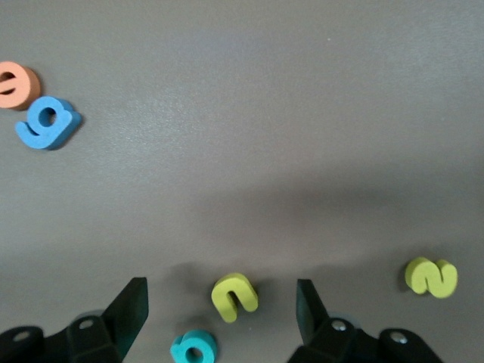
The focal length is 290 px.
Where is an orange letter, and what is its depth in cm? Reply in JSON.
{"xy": [19, 81], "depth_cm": 16.8}
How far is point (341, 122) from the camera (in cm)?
16.7
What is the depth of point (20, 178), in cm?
18.1
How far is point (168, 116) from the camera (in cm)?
17.3
